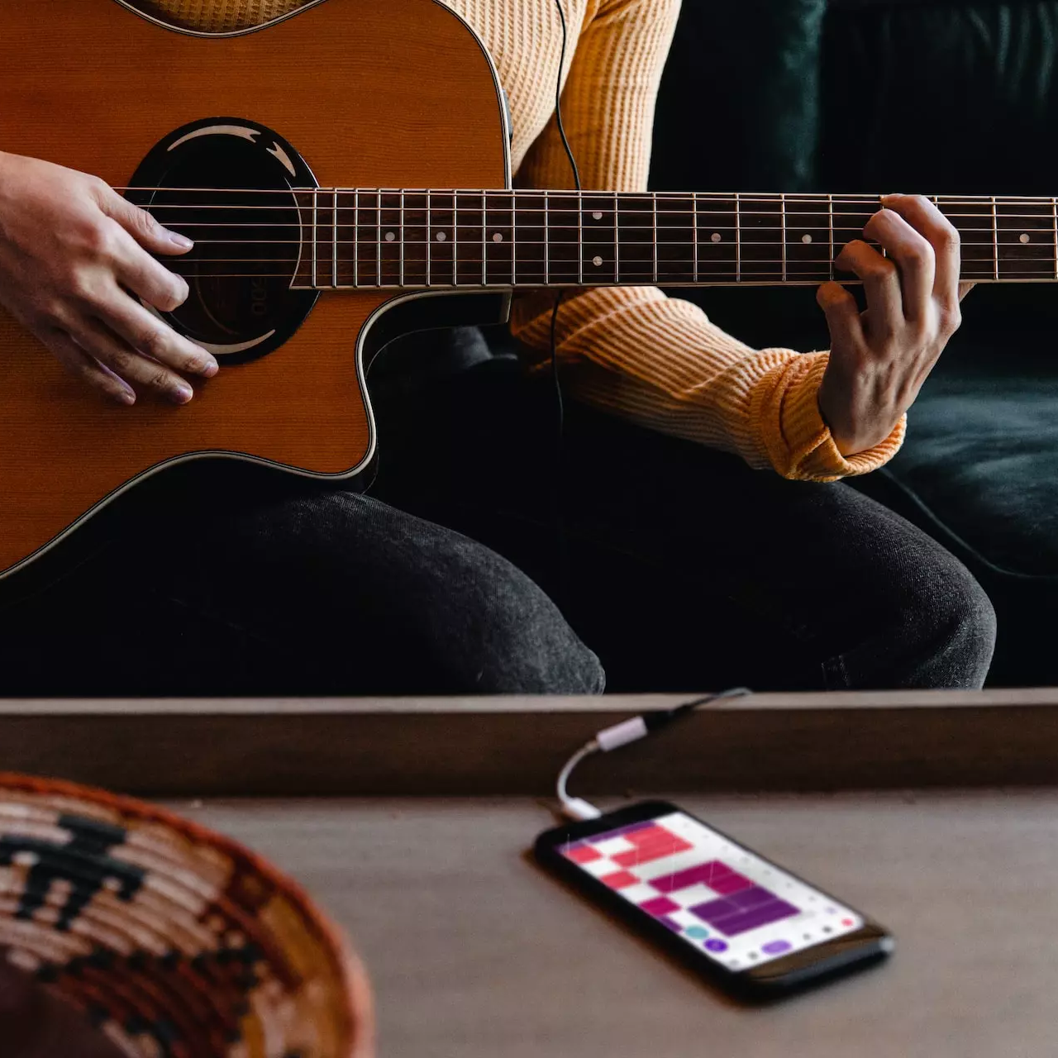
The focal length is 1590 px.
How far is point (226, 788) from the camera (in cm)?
60.8
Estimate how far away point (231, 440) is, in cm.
81.8
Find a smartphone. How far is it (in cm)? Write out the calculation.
Pixel: (712, 900)
Edge pixels: (547, 830), (871, 963)
Apparent span = sqrt((871 - 547)^2 + (963 - 830)^2) = 350 px
True span ≈ 12.0 cm
Distance = focal length * true span / apparent span = 1590 * 12.0 / 350 = 54.5 cm
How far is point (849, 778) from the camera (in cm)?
62.1
